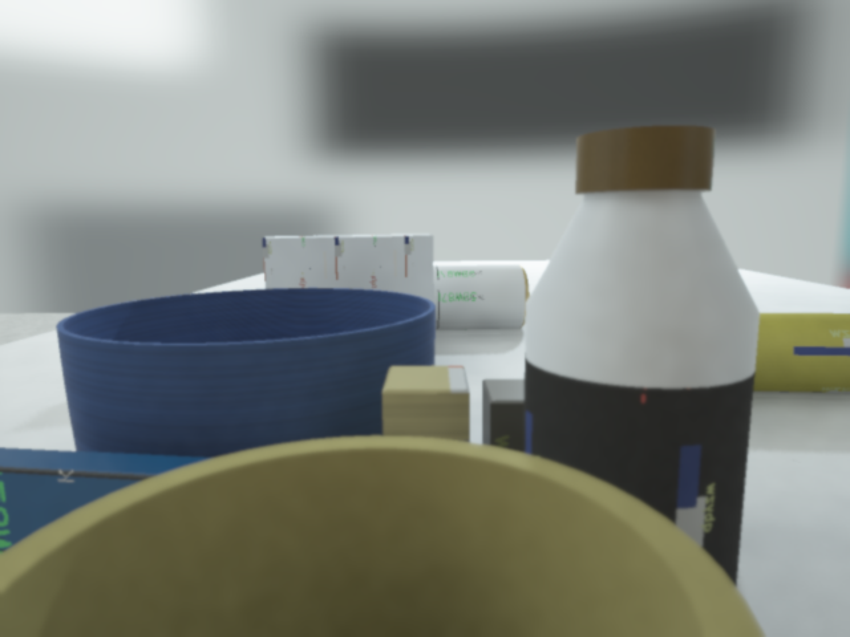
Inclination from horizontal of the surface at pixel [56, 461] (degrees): 0 degrees
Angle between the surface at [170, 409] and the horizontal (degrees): 89 degrees
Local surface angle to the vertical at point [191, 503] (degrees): 4 degrees
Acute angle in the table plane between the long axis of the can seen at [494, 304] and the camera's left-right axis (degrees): 2 degrees
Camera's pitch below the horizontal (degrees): 10 degrees
